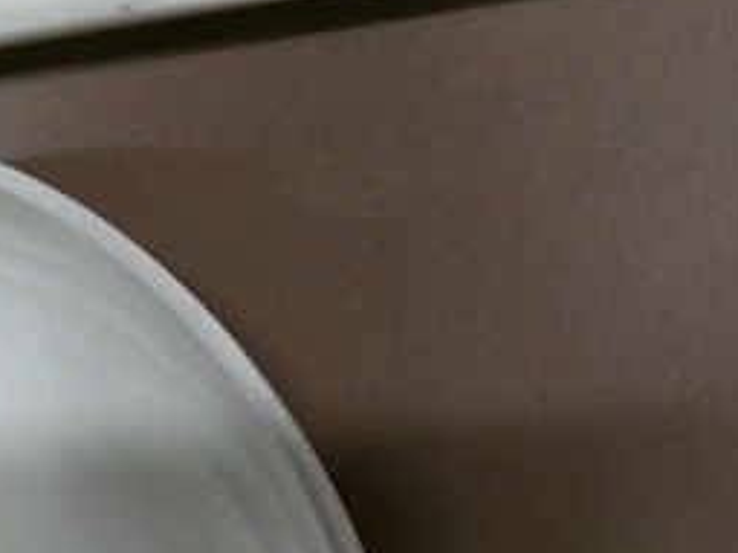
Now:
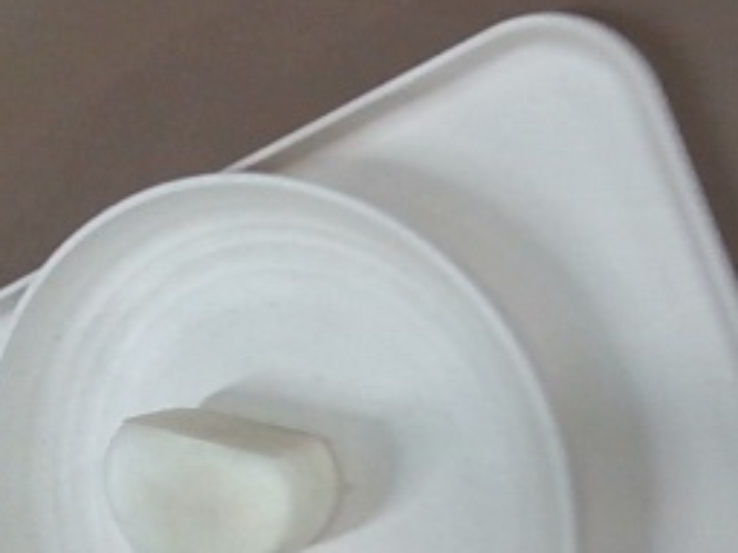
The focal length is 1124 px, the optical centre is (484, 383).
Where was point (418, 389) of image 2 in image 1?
out of view
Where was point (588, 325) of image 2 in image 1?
out of view
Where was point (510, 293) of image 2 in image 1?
out of view
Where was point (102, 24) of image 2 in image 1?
out of view
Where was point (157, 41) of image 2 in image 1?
out of view
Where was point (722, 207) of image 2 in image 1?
out of view
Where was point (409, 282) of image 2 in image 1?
out of view
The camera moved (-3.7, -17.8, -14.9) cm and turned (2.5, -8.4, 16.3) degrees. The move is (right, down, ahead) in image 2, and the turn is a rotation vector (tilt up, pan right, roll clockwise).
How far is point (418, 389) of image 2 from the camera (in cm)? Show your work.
In image 1: out of view, so can't triangulate
Estimated depth ≈ 31.8 cm
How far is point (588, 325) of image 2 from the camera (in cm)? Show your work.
In image 1: out of view, so can't triangulate
Estimated depth ≈ 30.0 cm
